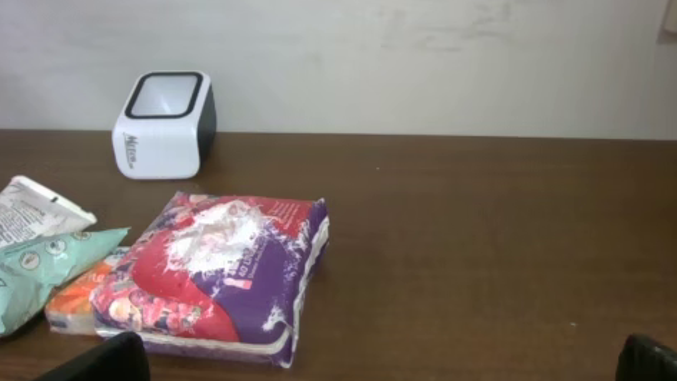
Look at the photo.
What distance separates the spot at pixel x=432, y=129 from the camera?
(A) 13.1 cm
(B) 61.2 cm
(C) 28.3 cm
B
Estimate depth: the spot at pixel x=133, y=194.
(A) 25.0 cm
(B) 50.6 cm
B
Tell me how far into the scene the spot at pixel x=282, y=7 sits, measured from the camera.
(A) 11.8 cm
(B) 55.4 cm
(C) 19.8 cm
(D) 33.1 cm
B
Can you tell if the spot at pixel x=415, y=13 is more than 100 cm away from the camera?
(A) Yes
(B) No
B
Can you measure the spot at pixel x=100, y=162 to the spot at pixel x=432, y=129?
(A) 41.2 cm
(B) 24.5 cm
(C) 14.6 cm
A
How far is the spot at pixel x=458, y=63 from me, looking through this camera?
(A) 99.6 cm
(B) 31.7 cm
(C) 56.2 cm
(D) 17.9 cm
C
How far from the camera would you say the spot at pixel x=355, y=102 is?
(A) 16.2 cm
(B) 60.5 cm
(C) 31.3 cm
B
